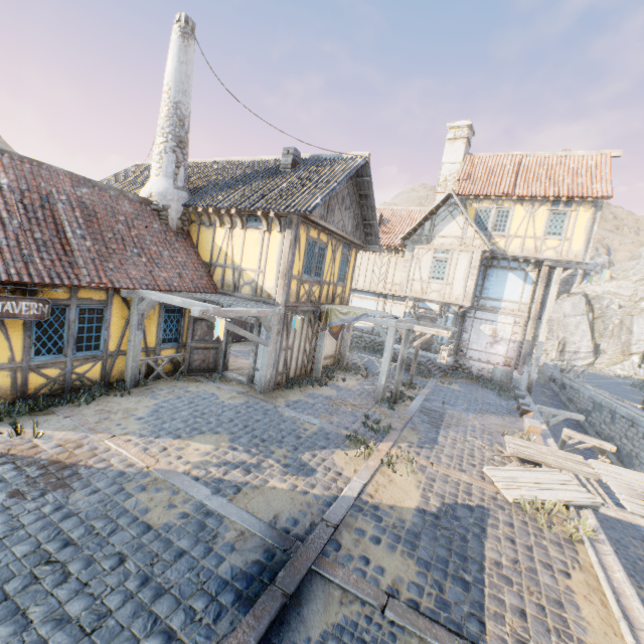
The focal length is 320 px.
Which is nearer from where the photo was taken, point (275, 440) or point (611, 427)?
point (275, 440)

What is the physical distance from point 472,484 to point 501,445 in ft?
10.4

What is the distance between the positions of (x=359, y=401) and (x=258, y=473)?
568 cm

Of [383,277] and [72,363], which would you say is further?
[383,277]

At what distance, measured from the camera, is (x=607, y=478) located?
8.02 m

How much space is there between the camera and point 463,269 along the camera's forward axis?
17562 mm

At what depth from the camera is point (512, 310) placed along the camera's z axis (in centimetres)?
1748

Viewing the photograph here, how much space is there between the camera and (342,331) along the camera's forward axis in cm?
1564

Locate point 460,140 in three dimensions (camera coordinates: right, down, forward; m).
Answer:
(8.37, -10.99, 19.48)

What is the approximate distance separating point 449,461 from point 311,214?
768 centimetres

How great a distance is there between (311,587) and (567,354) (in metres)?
52.4

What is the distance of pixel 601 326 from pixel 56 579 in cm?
5702

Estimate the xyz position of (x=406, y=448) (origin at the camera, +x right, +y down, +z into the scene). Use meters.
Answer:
(2.21, 3.33, 8.48)

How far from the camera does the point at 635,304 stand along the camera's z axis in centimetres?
4128

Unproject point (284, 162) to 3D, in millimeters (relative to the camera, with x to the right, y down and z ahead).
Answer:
(-1447, -6114, 12344)

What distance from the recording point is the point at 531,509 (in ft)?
21.9

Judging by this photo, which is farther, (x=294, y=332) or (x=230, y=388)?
(x=294, y=332)

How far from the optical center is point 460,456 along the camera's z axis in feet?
28.0

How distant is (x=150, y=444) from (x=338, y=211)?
31.7 feet

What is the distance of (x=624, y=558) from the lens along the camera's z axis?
34.3 feet

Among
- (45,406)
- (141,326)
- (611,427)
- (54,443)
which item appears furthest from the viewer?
(611,427)

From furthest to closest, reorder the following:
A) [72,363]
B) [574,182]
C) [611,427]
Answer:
1. [611,427]
2. [574,182]
3. [72,363]

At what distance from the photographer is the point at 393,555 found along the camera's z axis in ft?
16.1
